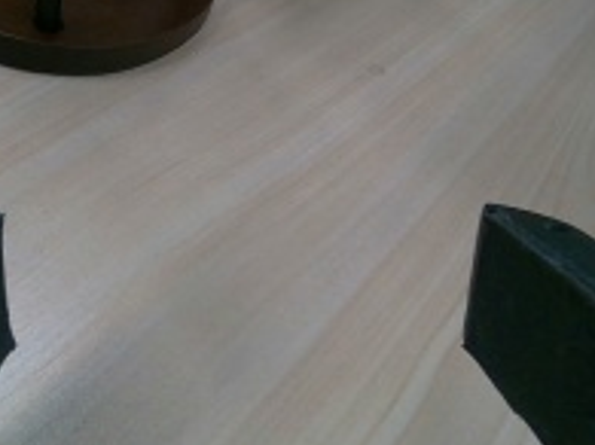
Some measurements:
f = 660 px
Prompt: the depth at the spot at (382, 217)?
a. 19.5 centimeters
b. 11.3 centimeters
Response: a

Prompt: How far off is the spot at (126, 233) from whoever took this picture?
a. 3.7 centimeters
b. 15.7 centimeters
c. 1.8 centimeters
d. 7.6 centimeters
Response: b

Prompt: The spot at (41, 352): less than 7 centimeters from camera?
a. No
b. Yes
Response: a

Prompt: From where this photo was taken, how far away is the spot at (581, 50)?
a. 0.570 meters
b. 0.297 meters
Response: b

